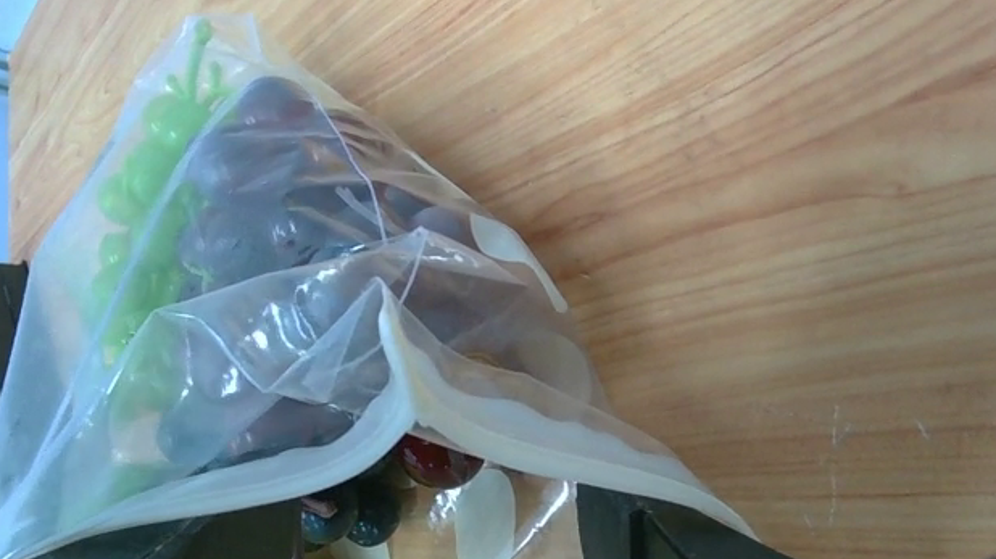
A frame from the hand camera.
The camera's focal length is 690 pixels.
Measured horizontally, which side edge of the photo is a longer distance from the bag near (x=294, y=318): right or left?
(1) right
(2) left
1

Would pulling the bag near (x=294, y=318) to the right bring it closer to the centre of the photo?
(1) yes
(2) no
1

